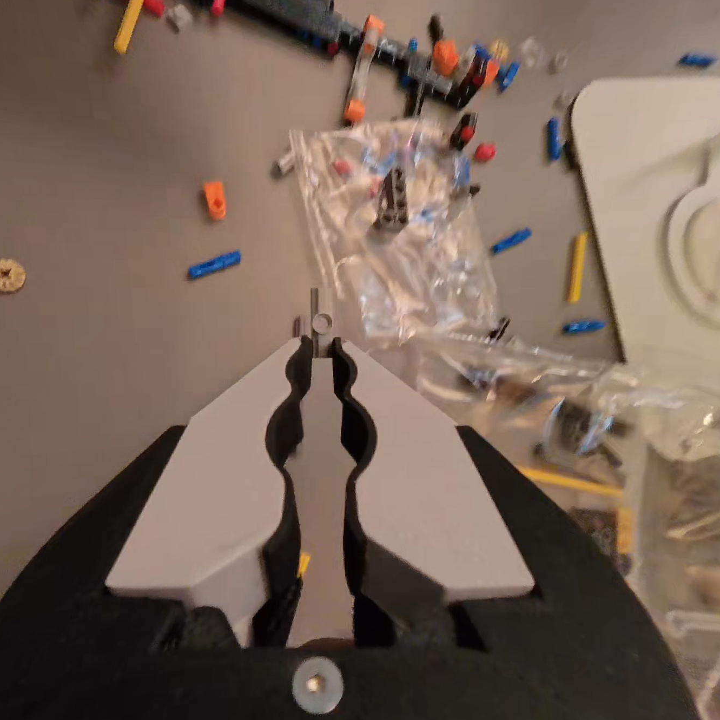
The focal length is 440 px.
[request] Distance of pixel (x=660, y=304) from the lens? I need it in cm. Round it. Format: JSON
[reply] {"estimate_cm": 27}
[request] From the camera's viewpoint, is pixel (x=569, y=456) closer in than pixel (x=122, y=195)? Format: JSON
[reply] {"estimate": false}
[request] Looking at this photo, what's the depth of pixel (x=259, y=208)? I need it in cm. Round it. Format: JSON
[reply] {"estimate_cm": 21}
